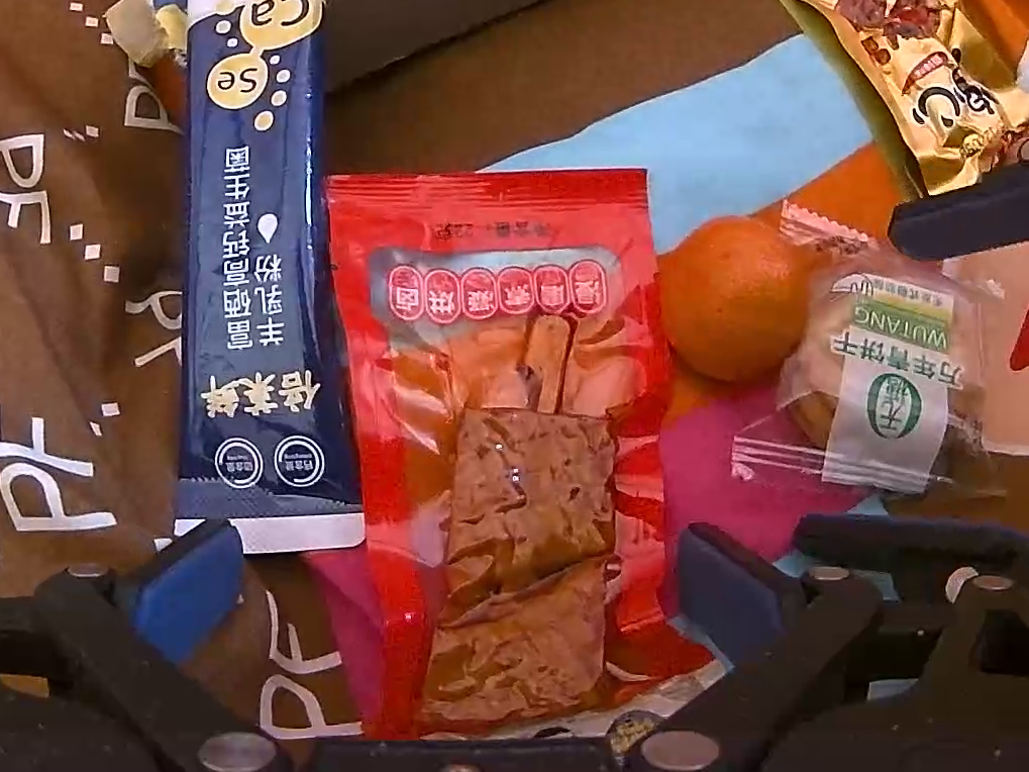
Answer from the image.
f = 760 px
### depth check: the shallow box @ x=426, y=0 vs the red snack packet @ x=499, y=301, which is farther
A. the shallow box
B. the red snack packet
A. the shallow box

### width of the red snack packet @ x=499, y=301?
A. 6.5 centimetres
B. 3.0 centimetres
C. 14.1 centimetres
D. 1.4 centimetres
A. 6.5 centimetres

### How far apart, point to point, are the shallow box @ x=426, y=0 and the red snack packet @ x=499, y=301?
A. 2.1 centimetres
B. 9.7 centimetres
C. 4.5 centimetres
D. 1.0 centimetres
B. 9.7 centimetres

